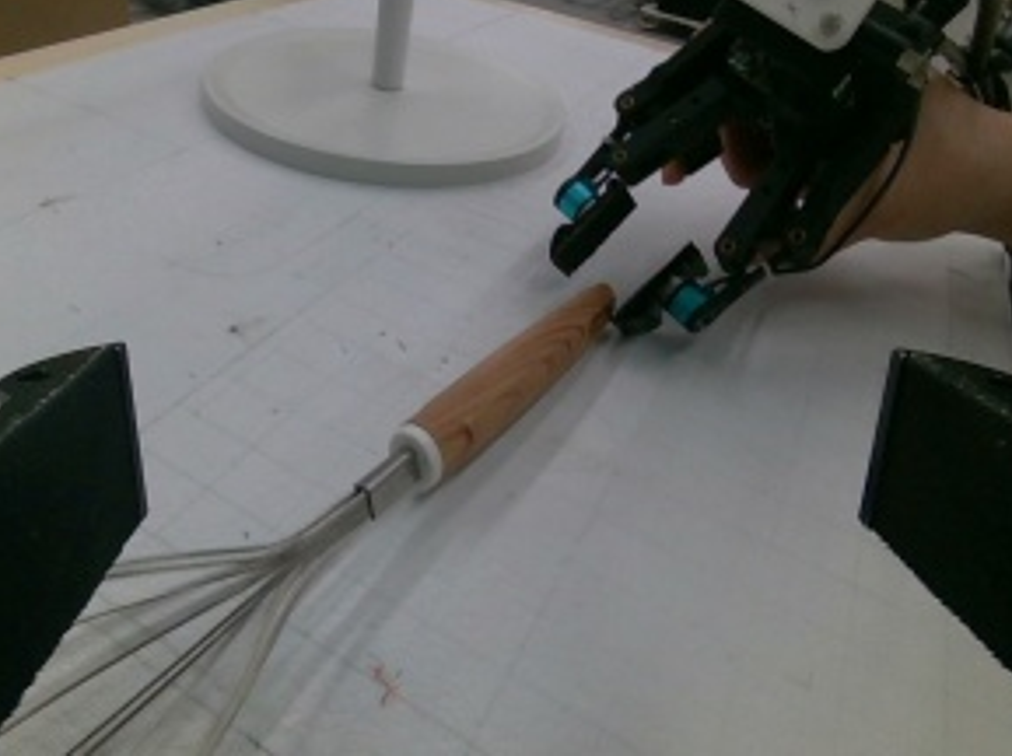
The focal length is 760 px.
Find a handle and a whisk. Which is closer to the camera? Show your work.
Handle: at (491, 397), depth ≈ 23.1 cm
Whisk: at (229, 589), depth ≈ 18.9 cm
Compare the depths: 18.9 < 23.1
Closer to the camera: whisk
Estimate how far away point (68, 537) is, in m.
0.08
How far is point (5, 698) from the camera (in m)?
0.07
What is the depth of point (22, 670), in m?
0.07
